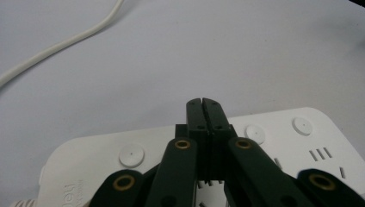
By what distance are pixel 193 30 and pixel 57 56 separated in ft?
0.54

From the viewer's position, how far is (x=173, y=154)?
0.06m

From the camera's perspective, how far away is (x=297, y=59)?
24.8 cm

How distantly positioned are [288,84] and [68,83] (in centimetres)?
23.3

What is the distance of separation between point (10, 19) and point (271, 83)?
31.1 cm

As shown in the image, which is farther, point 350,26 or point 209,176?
point 350,26

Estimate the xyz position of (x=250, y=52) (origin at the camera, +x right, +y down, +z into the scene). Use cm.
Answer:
(8.9, -6.7, 24.3)

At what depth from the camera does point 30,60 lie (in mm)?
175

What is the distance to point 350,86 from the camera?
229mm

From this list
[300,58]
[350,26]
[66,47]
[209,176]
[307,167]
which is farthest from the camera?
[350,26]

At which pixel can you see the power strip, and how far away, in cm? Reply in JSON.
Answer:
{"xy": [276, 142], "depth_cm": 13.0}

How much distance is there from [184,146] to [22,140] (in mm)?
135

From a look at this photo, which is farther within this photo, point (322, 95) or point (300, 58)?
point (300, 58)

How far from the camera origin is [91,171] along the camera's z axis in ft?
0.33

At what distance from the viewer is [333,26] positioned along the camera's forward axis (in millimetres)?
326

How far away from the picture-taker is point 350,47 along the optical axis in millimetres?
287

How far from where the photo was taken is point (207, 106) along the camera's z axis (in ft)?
0.31

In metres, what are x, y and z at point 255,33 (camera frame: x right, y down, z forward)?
(0.106, -0.102, 0.273)
